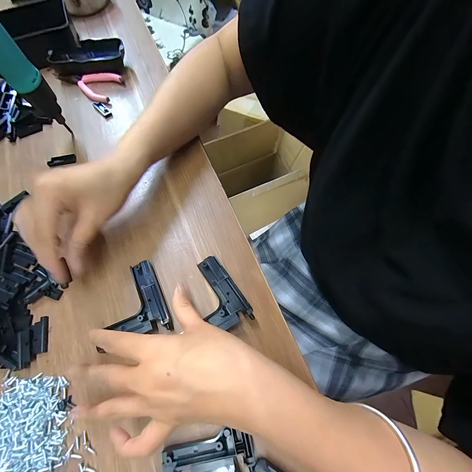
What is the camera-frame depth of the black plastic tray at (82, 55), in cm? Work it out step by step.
Edge pixels: (48, 59), (124, 54)
Actual span parallel to the image plane ≈ 11.9 cm
Apparent span = sqrt((124 - 48)^2 + (59 - 54)^2) = 76 px
Focal length ≈ 240 px
Distance from the camera = focal length * actual span / apparent span = 240 * 11.9 / 76 = 37.6 cm
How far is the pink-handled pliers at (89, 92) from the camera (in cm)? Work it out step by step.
Edge pixels: (72, 81), (124, 81)
Actual span parallel to the image plane ≈ 8.1 cm
Apparent span = 124 - 72 = 52 px
Distance from the camera = focal length * actual span / apparent span = 240 * 8.1 / 52 = 37.4 cm
